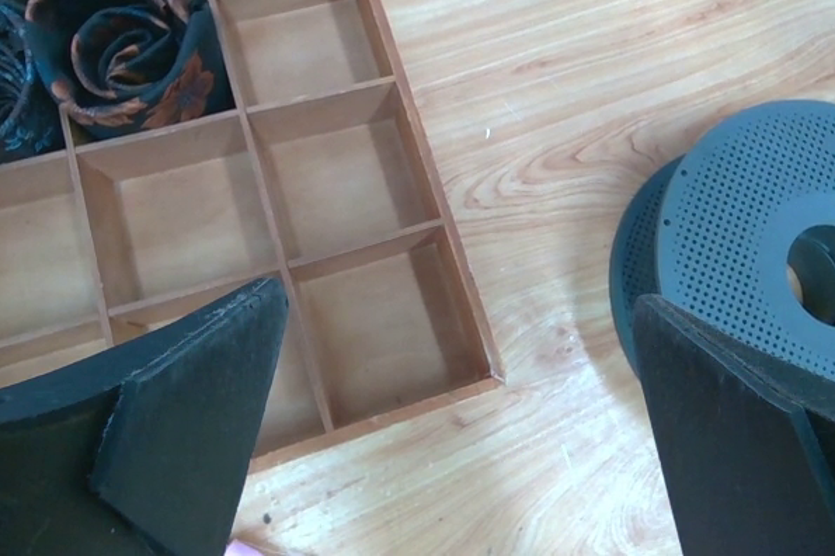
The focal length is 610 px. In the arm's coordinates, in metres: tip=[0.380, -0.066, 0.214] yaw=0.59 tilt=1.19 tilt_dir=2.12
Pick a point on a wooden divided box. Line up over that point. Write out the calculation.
Wooden divided box: pixel (45, 254)
Where the gripper would land: (421, 369)
Gap right in the picture ≈ -0.206 m
Gap up in the picture ≈ 0.054 m
Picture right, in the arm's axes = (cos(yaw), sin(yaw)) = (cos(0.59), sin(0.59)) = (0.831, 0.556)
Picture up, in the arm's axes = (-sin(yaw), cos(yaw)) = (-0.556, 0.831)
Move = gap right · picture right + gap up · picture up = -0.206 · (0.831, 0.556) + 0.054 · (-0.556, 0.831) = (-0.201, -0.070) m
New position = tip + move = (0.380, -0.066) + (-0.201, -0.070) = (0.179, -0.136) m
Length of the move = √((-0.201)² + (-0.070)²) = 0.213 m
Lined up before the move (within 0.02 m)? 0.213 ≥ 0.02, so no
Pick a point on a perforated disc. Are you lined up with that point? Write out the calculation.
Perforated disc: pixel (810, 197)
Where the gripper would land: (421, 369)
Gap right in the picture ≈ 0.202 m
Gap up in the picture ≈ 0.090 m
Picture right, in the arm's axes = (cos(yaw), sin(yaw)) = (cos(0.59), sin(0.59)) = (0.831, 0.556)
Picture up, in the arm's axes = (-sin(yaw), cos(yaw)) = (-0.556, 0.831)
Move = gap right · picture right + gap up · picture up = 0.202 · (0.831, 0.556) + 0.090 · (-0.556, 0.831) = (0.118, 0.187) m
New position = tip + move = (0.380, -0.066) + (0.118, 0.187) = (0.498, 0.121) m
Length of the move = √(0.118² + 0.187²) = 0.221 m
Lined up (within 0.02 m)? 0.221 ≥ 0.02, so no
